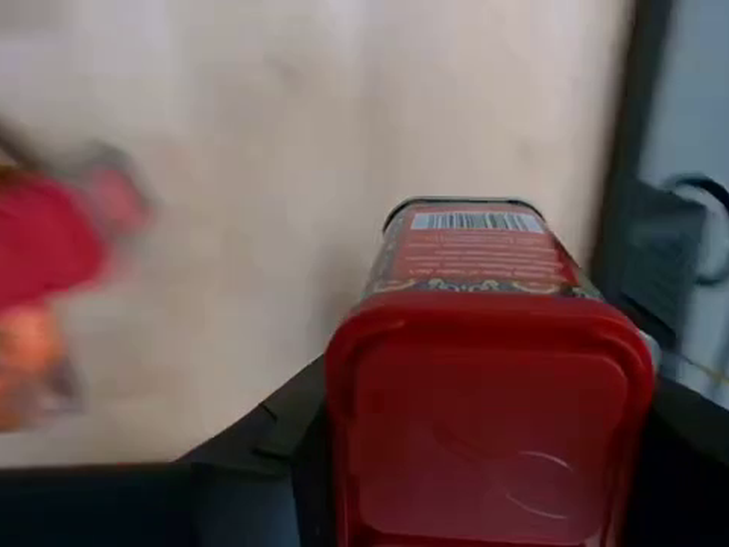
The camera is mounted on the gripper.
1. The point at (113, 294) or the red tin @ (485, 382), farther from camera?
point at (113, 294)
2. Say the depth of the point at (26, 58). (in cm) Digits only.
25.3
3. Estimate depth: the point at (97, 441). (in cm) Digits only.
35.0
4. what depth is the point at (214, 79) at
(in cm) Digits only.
26.5
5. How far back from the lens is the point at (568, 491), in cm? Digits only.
7.0
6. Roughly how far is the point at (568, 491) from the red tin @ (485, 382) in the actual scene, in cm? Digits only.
2.3
